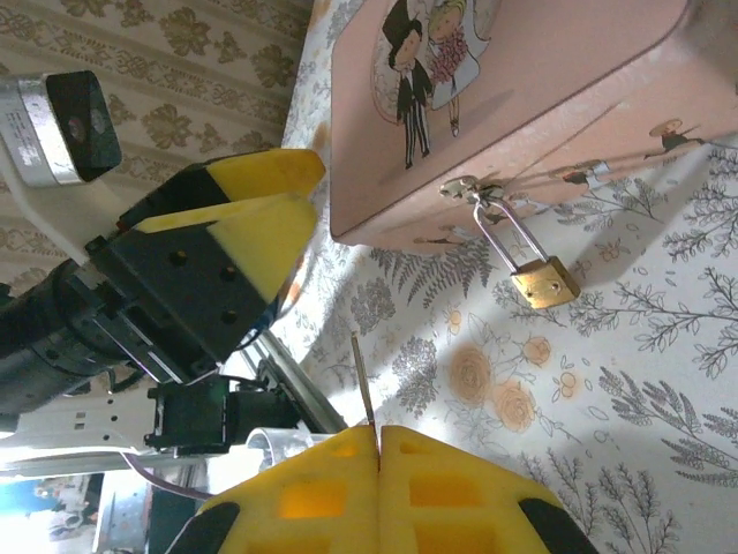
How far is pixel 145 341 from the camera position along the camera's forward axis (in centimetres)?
17.5

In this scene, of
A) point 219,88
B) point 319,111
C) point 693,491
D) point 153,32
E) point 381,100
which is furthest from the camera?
point 219,88

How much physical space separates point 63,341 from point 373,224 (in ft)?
0.580

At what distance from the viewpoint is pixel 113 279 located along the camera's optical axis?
158 millimetres

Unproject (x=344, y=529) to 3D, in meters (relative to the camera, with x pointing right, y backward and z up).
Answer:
(-0.004, -0.057, -0.032)

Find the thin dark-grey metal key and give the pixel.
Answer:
(362, 381)

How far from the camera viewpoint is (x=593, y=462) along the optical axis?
0.757 feet

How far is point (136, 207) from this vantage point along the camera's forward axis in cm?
20.6

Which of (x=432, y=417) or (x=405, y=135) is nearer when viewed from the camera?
(x=405, y=135)

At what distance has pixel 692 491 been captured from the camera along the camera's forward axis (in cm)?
19.3

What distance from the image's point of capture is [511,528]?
0.056 m

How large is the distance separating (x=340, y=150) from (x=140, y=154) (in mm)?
493

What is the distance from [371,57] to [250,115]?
49.5 centimetres

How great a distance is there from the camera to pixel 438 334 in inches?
13.47

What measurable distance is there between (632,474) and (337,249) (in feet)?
1.156

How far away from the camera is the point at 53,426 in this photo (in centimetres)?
41.6

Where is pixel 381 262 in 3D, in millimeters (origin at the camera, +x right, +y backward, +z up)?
(8, -422, 13)

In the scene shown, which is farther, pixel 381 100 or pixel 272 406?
pixel 272 406
